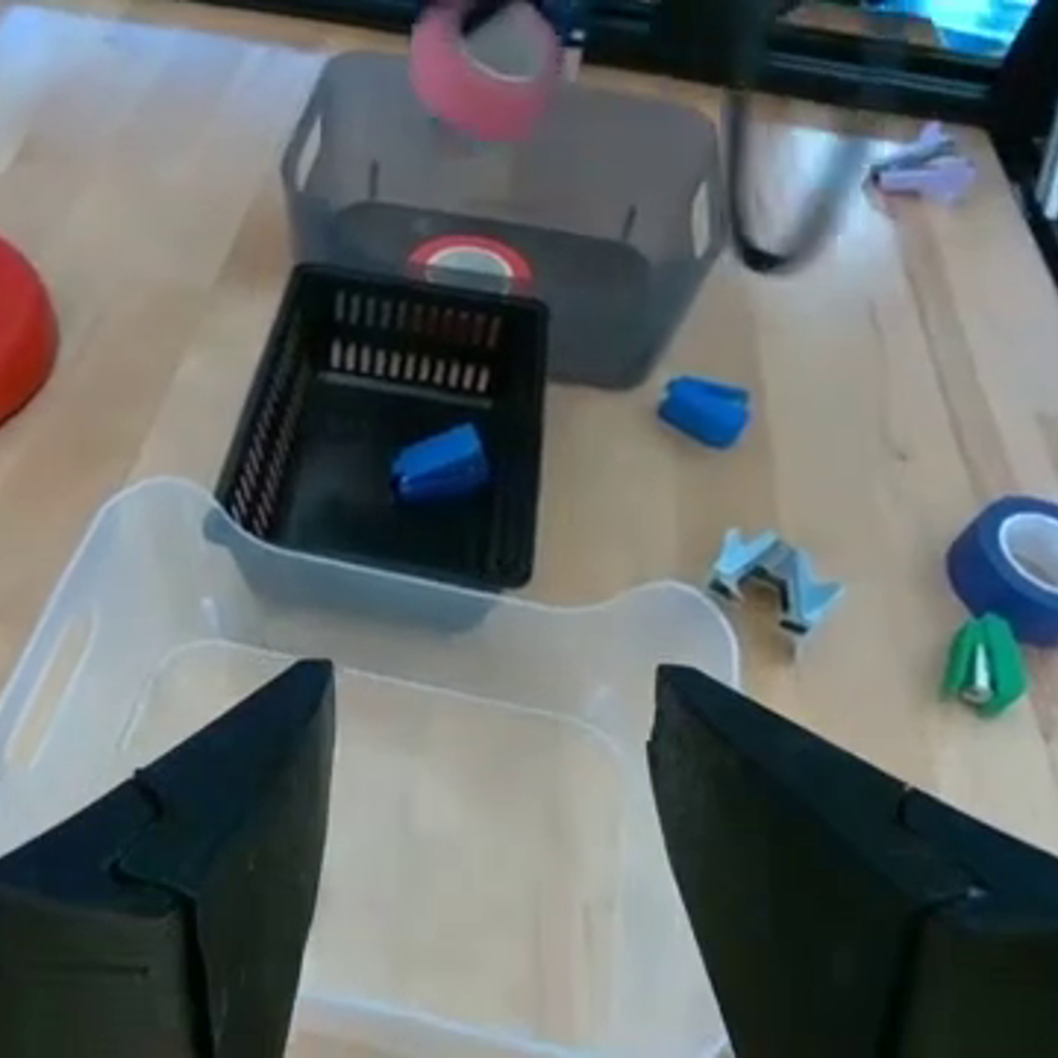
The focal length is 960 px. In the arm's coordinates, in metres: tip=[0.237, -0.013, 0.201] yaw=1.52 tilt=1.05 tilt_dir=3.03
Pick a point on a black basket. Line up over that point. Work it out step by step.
Black basket: at (336, 483)
Going straight down, the gripper lands: below the picture
Error right in the picture ≈ -0.016 m
Error up in the picture ≈ 0.225 m
Picture right, in the arm's axes = (cos(yaw), sin(yaw)) = (cos(1.52), sin(1.52)) = (0.051, 0.999)
Picture up, in the arm's axes = (-sin(yaw), cos(yaw)) = (-0.999, 0.051)
Move = error right * picture right + error up * picture up = -0.016 * (0.051, 0.999) + 0.225 * (-0.999, 0.051) = (-0.226, -0.005) m
Target = tip + move = (0.237, -0.013) + (-0.226, -0.005) = (0.011, -0.018) m
Length of the move = sqrt((-0.226)^2 + (-0.005)^2) = 0.226 m
Already lined up (within 0.02 m)? 0.226 >= 0.02, so no
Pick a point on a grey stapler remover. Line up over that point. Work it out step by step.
Grey stapler remover: at (774, 574)
Going straight down, the gripper lands: below the picture
Error right in the picture ≈ 0.162 m
Error up in the picture ≈ 0.180 m
Picture right, in the arm's axes = (cos(yaw), sin(yaw)) = (cos(1.52), sin(1.52)) = (0.051, 0.999)
Picture up, in the arm's axes = (-sin(yaw), cos(yaw)) = (-0.999, 0.051)
Move = error right * picture right + error up * picture up = 0.162 * (0.051, 0.999) + 0.180 * (-0.999, 0.051) = (-0.172, 0.171) m
Target = tip + move = (0.237, -0.013) + (-0.172, 0.171) = (0.065, 0.158) m
Length of the move = sqrt((-0.172)^2 + 0.171^2) = 0.243 m
Already lined up (within 0.02 m)? 0.243 >= 0.02, so no
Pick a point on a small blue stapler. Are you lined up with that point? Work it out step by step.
Small blue stapler: at (439, 465)
Going straight down, the gripper lands: below the picture
Error right in the picture ≈ 0.025 m
Error up in the picture ≈ 0.222 m
Picture right, in the arm's axes = (cos(yaw), sin(yaw)) = (cos(1.52), sin(1.52)) = (0.051, 0.999)
Picture up, in the arm's axes = (-sin(yaw), cos(yaw)) = (-0.999, 0.051)
Move = error right * picture right + error up * picture up = 0.025 * (0.051, 0.999) + 0.222 * (-0.999, 0.051) = (-0.221, 0.036) m
Target = tip + move = (0.237, -0.013) + (-0.221, 0.036) = (0.016, 0.023) m
Length of the move = sqrt((-0.221)^2 + 0.036^2) = 0.224 m
Lined up (within 0.02 m)? 0.224 >= 0.02, so no
